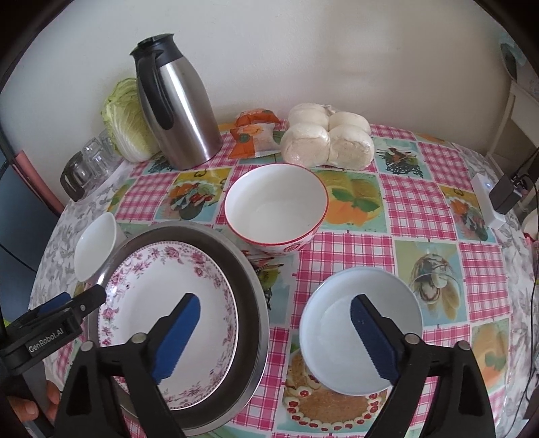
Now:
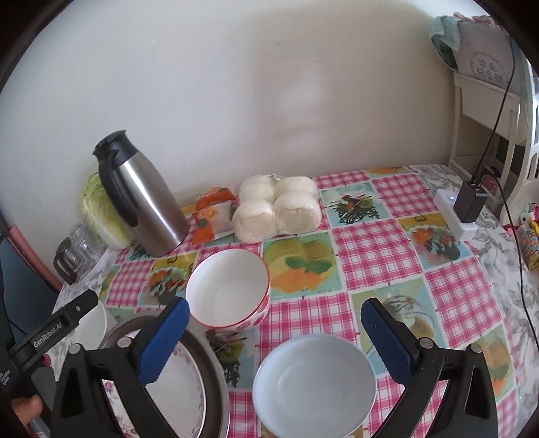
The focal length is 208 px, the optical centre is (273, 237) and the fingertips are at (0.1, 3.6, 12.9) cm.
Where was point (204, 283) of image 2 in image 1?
[248, 194]
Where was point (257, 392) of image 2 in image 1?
[304, 326]
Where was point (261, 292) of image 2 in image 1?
[319, 213]
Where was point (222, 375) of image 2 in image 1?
[263, 301]
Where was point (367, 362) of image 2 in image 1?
[417, 305]
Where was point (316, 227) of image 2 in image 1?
[365, 167]
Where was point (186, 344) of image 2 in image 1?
[219, 262]
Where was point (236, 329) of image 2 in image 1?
[281, 250]
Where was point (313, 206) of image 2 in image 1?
[370, 145]
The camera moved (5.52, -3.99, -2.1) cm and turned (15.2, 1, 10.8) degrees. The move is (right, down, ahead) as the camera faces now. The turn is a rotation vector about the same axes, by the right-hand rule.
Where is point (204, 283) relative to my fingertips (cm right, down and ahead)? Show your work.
Match in image 1: (248, 194)
Lens distortion: too large to triangulate
Estimated depth ≈ 27.8 cm
Right of the camera ≈ -9.7 cm
Down from the camera ≈ 6.5 cm
From the fingertips = (right, down, depth) − fingertips = (-9.7, 6.5, 27.8) − (0.1, 3.6, 12.9) = (-9.8, 2.9, 14.9) cm
Between the fingers? no
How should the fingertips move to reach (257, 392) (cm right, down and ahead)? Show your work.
Match in image 1: (304, 326)
Lens distortion: too large to triangulate
Estimated depth ≈ 15.7 cm
Right of the camera ≈ -1.5 cm
Down from the camera ≈ 14.8 cm
From the fingertips = (right, down, depth) − fingertips = (-1.5, 14.8, 15.7) − (0.1, 3.6, 12.9) = (-1.6, 11.2, 2.8) cm
Between the fingers? no
